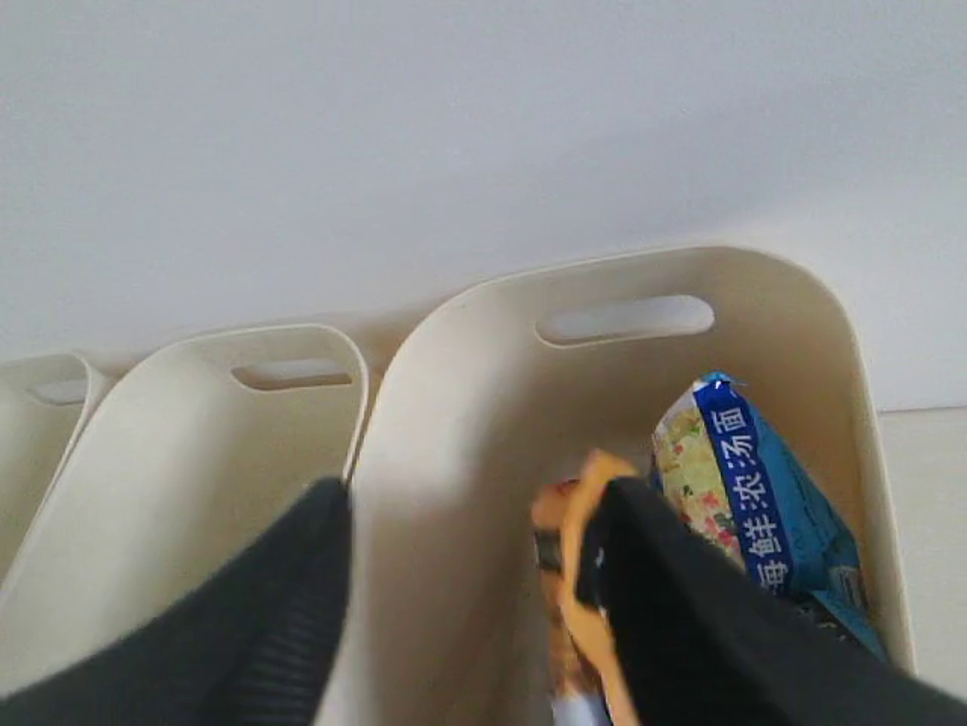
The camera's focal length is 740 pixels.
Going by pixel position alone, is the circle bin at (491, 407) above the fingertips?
yes

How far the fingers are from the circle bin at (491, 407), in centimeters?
23.3 cm

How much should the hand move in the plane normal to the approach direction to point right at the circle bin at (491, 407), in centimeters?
right: 0.8 cm / down: 8.6 cm

